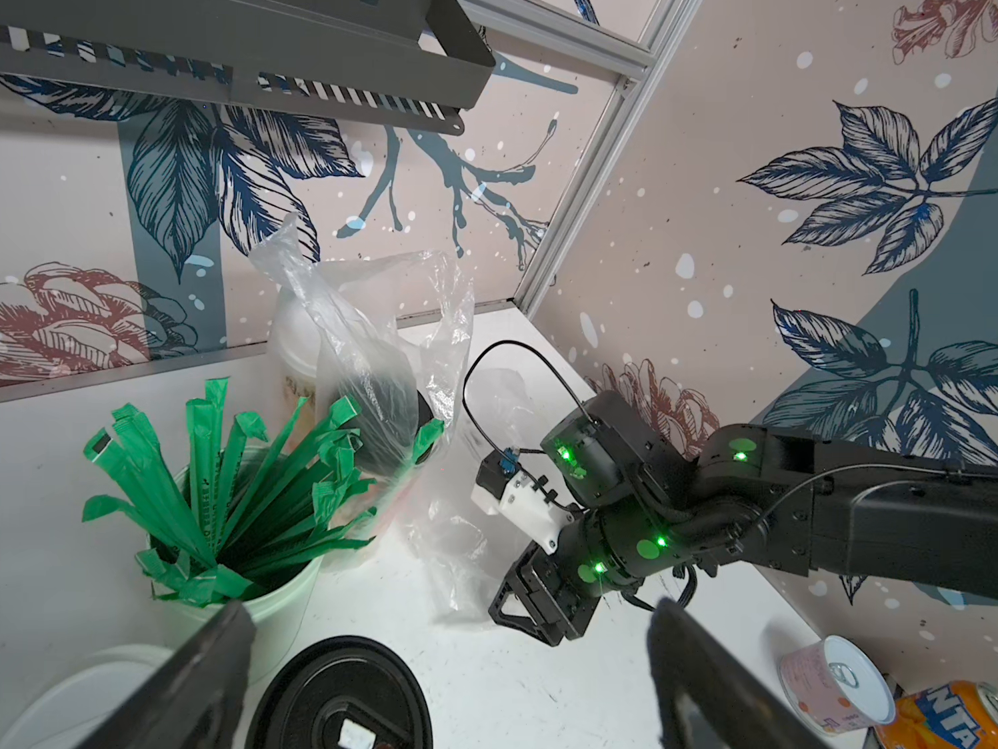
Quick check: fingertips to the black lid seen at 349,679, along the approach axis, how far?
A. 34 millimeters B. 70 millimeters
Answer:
B.
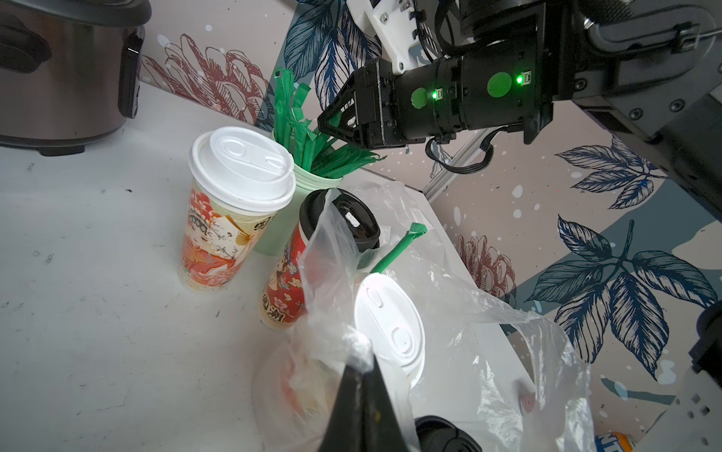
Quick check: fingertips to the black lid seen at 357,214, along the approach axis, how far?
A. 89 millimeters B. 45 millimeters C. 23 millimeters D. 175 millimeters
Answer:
D.
